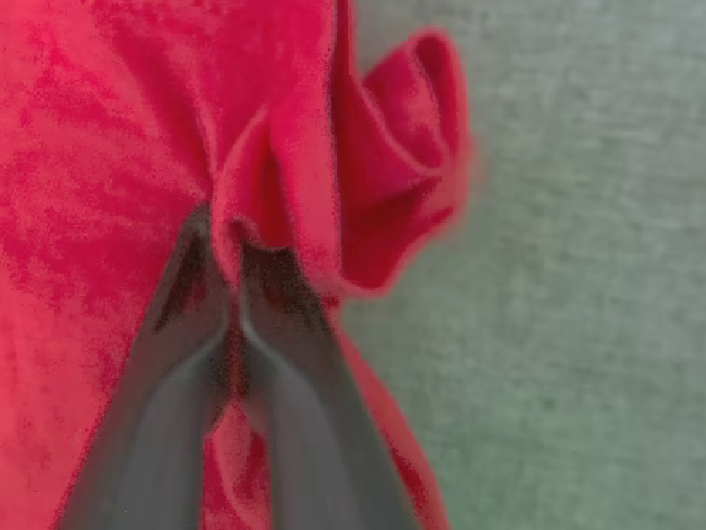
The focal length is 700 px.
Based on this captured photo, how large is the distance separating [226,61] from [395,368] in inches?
2.05

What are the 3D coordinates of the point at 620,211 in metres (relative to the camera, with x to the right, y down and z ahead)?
(0.036, -0.008, 0.102)

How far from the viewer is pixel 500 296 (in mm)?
105

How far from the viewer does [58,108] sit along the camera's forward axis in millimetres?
108

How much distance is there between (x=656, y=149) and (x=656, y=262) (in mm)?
15

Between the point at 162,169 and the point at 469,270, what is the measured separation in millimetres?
48

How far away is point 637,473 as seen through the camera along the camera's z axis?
10.9 cm

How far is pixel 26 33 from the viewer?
0.105 m

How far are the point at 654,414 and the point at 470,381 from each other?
0.083 ft

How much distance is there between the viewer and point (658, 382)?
10.7cm

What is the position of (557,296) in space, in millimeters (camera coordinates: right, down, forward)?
(28, 4, 105)

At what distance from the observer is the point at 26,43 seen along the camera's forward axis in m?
0.105

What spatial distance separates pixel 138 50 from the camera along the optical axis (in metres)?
0.105

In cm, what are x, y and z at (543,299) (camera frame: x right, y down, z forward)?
(2.6, 0.4, 10.5)

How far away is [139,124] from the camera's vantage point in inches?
4.20

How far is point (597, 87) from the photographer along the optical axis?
0.098 m
